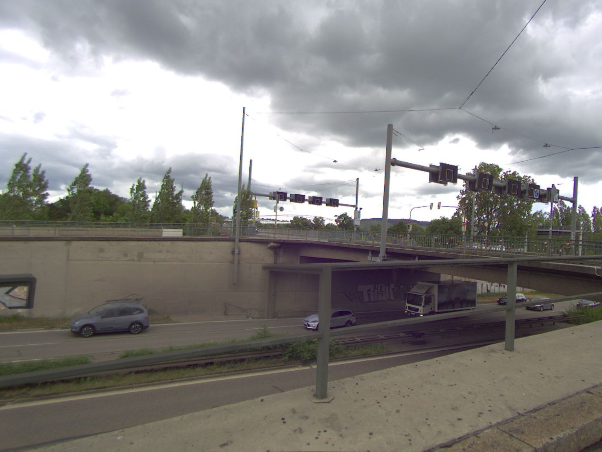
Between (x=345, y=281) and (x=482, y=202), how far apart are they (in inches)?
2009

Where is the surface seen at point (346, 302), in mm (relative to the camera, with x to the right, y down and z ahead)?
(5071, 8040, 40495)

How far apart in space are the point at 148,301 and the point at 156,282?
1.63 m

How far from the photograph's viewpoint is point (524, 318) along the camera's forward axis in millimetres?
32206

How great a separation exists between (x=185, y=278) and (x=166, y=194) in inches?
720

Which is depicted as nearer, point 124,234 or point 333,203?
point 124,234

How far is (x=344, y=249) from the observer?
100 ft

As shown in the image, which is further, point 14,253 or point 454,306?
point 454,306

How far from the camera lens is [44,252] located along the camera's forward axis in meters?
28.2

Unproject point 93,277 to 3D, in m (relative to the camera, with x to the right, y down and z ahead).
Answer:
(-16.14, 3.85, 29.61)

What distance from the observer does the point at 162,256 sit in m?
32.0

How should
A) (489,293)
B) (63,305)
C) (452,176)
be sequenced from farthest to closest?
(489,293), (63,305), (452,176)

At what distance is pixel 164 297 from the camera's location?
103 feet

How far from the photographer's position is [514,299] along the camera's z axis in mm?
47863

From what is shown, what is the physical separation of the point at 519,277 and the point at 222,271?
24488 mm

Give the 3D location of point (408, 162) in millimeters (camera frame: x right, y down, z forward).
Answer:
(7371, -4188, 25032)

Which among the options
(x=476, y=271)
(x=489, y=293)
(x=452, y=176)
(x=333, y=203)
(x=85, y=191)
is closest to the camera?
(x=476, y=271)

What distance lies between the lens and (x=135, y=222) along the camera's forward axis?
3897cm

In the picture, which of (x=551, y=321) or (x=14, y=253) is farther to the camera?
(x=551, y=321)

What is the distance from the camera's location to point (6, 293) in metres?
27.2

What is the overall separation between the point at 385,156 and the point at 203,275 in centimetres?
1912

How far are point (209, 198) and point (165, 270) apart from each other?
49.7 feet

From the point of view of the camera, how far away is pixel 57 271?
28.5 meters
